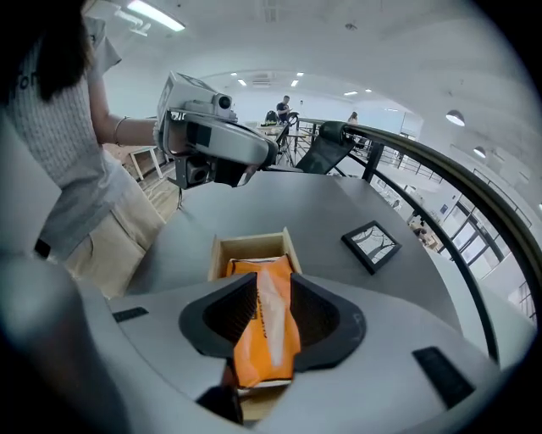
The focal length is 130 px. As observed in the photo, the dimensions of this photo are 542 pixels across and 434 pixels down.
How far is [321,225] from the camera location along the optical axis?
0.336 m

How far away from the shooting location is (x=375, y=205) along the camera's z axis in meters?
0.415

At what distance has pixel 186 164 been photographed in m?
0.162

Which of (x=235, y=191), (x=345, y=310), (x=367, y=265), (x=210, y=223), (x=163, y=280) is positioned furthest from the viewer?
(x=235, y=191)

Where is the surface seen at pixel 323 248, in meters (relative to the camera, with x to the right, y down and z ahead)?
(0.119, 0.081, 0.277)

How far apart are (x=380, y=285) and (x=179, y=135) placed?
0.436m

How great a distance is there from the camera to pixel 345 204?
0.411 m

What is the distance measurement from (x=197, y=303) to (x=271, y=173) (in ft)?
1.900

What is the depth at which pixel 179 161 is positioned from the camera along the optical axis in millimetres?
162

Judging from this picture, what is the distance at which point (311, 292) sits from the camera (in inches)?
3.09

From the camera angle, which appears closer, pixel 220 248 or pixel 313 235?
pixel 220 248

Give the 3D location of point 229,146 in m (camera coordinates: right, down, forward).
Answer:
(-0.039, -0.063, 0.108)

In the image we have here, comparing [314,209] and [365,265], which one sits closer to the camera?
[365,265]

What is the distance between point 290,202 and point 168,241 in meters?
0.369

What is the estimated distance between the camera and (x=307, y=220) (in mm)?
347

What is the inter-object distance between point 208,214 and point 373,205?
1.884 ft

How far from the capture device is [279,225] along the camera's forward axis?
33.0 cm

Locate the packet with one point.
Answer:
(271,326)

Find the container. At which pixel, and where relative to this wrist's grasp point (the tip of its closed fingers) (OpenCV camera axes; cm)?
(250,246), offset (-3.2, 0.4, 11.4)
